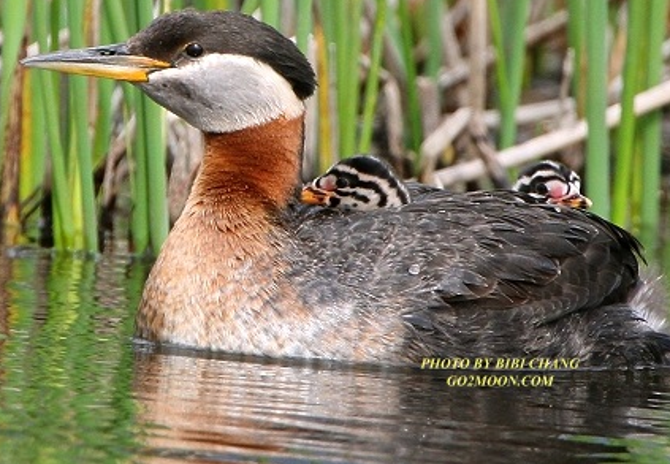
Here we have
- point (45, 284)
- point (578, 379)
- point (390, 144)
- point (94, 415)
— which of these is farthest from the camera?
point (390, 144)

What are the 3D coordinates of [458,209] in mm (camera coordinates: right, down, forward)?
(553, -99, 8433)

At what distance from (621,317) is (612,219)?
225 cm

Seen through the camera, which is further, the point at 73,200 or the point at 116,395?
the point at 73,200

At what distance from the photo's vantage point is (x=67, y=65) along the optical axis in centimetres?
811

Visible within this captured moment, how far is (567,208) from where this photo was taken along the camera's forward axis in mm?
8773

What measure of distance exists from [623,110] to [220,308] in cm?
356

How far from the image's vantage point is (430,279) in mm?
8110

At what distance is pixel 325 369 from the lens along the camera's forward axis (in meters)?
7.86

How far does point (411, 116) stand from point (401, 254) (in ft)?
10.9

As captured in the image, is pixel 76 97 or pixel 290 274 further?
pixel 76 97

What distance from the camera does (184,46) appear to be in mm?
8292

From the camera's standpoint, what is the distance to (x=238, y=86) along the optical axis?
8.38 m

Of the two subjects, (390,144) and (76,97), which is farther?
(390,144)

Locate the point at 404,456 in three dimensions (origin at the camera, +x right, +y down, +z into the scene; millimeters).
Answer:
(232, 749, 6294)

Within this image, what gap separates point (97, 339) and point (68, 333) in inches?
6.2

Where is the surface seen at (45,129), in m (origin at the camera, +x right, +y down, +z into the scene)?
(-1.57, -0.56, 10.25)

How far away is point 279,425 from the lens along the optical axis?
6.66m

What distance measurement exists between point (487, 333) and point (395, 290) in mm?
436

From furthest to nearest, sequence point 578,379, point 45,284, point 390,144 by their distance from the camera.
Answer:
point 390,144
point 45,284
point 578,379

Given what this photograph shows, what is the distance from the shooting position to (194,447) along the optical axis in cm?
629

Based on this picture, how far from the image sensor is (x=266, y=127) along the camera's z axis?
850 cm

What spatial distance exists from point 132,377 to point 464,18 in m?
7.14
